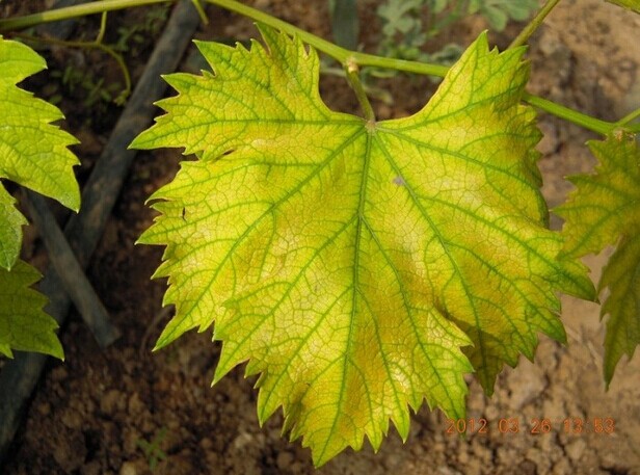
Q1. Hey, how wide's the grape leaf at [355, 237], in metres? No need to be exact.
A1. Roughly 0.14 m.

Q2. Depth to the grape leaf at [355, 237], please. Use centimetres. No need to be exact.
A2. Approximately 32 cm.

